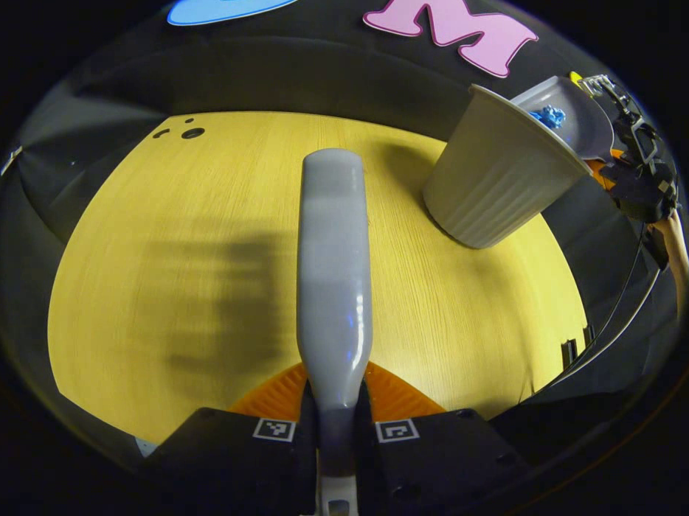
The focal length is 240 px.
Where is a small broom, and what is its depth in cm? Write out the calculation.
Position in the image: (334, 265)
Edges: (297, 332), (371, 332)
Size in the image = 371 - 297 = 74 px
Physical size: about 3.4 cm
Depth = focal length * physical size / size in the image = 240 * 3.4 / 74 = 11.0 cm
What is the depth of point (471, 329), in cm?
26.5
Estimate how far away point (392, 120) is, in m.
0.500
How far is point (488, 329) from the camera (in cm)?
26.9
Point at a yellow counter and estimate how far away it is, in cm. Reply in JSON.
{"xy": [176, 281], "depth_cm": 21.9}
